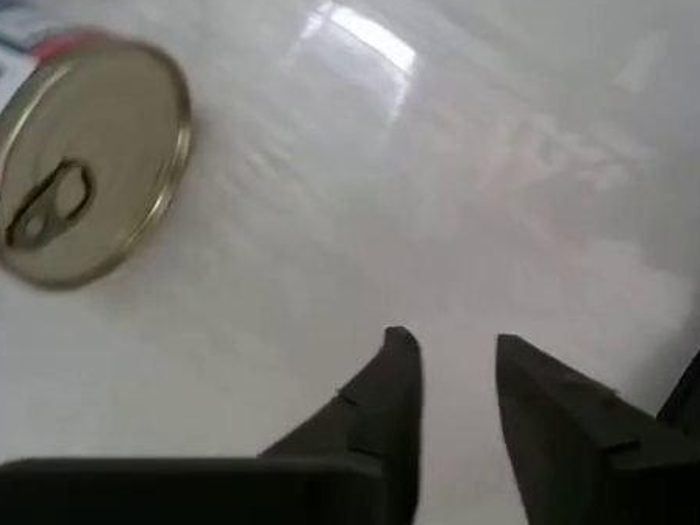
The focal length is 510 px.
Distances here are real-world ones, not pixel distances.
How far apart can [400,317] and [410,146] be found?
0.248 feet

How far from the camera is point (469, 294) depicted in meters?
0.22

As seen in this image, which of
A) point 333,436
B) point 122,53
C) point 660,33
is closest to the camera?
point 333,436

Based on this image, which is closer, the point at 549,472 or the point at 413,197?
the point at 549,472

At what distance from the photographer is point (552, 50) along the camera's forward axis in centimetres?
20.7

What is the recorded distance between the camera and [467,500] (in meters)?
0.23

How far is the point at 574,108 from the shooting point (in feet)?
0.69

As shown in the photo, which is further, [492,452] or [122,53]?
[492,452]

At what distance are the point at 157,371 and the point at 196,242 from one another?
59 millimetres

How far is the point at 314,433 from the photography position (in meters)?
0.06

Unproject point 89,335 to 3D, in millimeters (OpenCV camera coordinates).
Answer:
(-111, 31, 231)

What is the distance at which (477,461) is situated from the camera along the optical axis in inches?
8.89

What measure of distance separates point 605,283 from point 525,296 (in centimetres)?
3.7

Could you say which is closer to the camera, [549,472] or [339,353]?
[549,472]

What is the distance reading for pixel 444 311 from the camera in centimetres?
22.1

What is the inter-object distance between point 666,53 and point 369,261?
0.528 ft

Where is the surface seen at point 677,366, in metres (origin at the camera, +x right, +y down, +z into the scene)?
(0.153, 0.049, 0.216)

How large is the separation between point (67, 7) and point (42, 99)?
94 millimetres

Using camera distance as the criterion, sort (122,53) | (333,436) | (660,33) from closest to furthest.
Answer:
1. (333,436)
2. (122,53)
3. (660,33)

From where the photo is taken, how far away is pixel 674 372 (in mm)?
216

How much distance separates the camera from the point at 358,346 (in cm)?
22.4

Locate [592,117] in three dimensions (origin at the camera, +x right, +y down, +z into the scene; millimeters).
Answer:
(107, -64, 209)

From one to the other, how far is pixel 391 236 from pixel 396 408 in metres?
0.15
